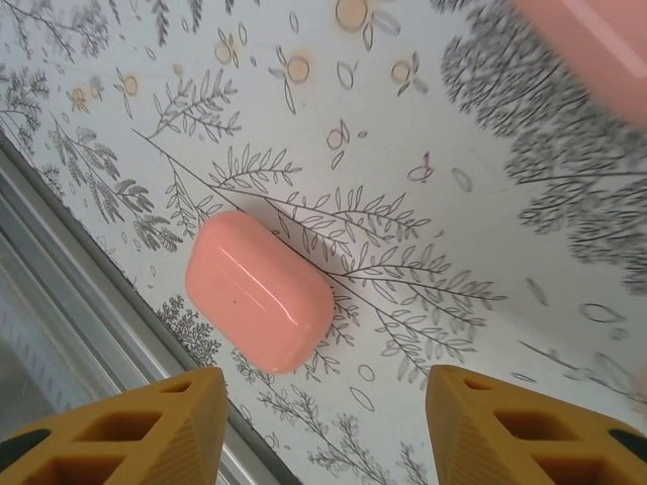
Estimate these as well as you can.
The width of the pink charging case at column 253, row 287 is 6 cm.
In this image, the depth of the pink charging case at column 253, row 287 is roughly 13 cm.
